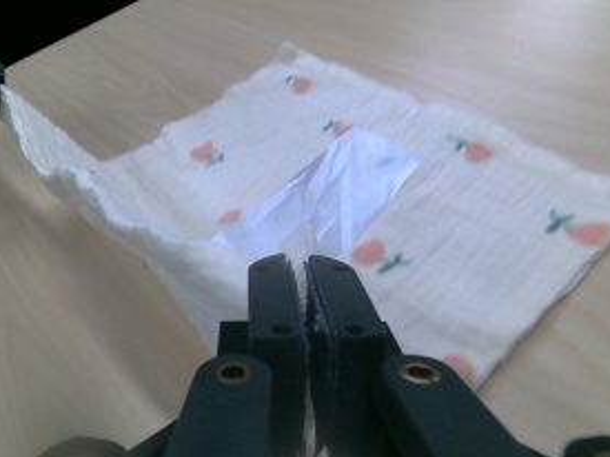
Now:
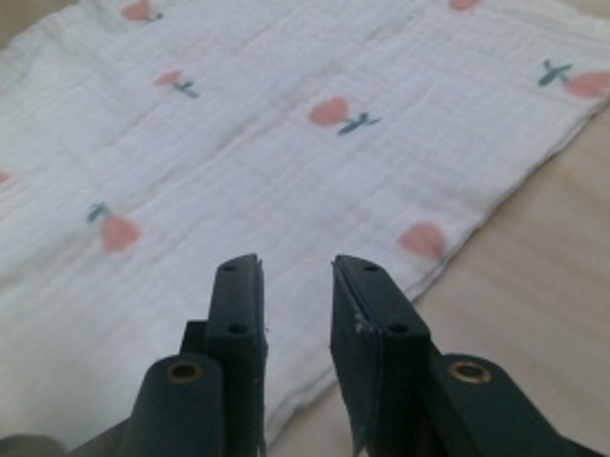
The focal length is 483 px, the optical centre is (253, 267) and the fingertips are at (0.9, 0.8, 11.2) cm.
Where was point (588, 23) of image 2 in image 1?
[586, 178]
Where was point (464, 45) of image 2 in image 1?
[481, 194]
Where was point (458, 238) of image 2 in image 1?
[484, 369]
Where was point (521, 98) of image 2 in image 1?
[531, 244]
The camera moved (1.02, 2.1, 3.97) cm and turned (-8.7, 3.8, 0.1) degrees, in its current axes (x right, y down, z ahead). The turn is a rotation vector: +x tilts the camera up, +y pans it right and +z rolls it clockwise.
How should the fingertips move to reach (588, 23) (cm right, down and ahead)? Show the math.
In image 1: (586, 178)
Lens distortion: small
Corrected for the turn = (586, 178) rotated by (8.7, -3.8, -0.1) degrees = (552, 104)
Shift in y = 104 − 23 = 81 px
Pixels from centre = 104 − 267 = -163 px
Depth = (focal length × move down − pixels from centre × move ahead) ÷ shift = (483 × 2.1 − (-163) × 3.97) ÷ 81 = (1014.3 − (-647.11)) ÷ 81 = 1661.41 ÷ 81 = 20.5 cm
Right of the camera ≈ 14.4 cm
Down from the camera ≈ -10.5 cm
Offset = (right, down, depth) − fingertips = (14.4, -10.5, 20.5) − (0.9, 0.8, 11.2) = (13.5, -11.3, 9.3) cm
Between the fingers? no
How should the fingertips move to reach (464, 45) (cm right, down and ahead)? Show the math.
In image 1: (481, 194)
Lens distortion: small
Corrected for the turn = (481, 194) rotated by (8.7, -3.8, -0.1) degrees = (450, 120)
Shift in y = 120 − 45 = 75 px
Pixels from centre = 120 − 267 = -147 px
Depth = (focal length × move down − pixels from centre × move ahead) ÷ shift = (483 × 2.1 − (-147) × 3.97) ÷ 75 = (1014.3 − (-583.59)) ÷ 75 = 1597.89 ÷ 75 = 21.3 cm
Right of the camera ≈ 9.4 cm
Down from the camera ≈ -9.8 cm
Offset = (right, down, depth) − fingertips = (9.4, -9.8, 21.3) − (0.9, 0.8, 11.2) = (8.5, -10.6, 10.1) cm
Between the fingers? no
